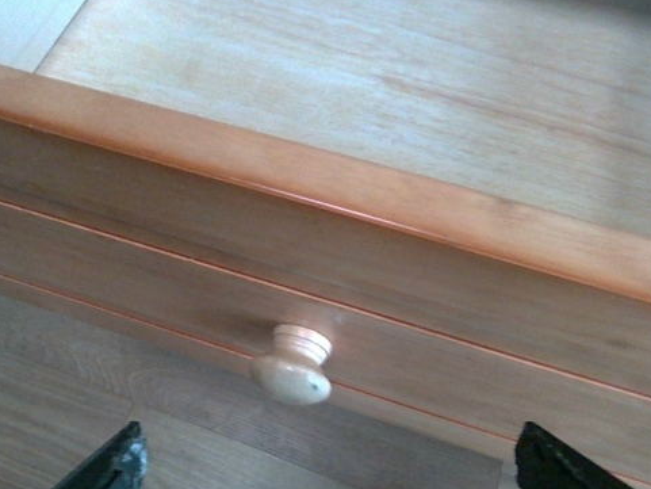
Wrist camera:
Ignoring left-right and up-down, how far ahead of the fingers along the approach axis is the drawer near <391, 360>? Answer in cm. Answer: Still 5.6 centimeters.
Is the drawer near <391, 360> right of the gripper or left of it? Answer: I'd say right.
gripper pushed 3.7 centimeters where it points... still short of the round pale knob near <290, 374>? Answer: Yes
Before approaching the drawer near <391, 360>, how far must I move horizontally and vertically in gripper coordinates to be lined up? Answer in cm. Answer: You'd move 2.6 centimeters right and 2.3 centimeters down.
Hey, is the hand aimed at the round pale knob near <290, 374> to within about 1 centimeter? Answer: No
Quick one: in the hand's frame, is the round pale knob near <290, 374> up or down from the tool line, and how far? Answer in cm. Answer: It's 2.2 centimeters down.
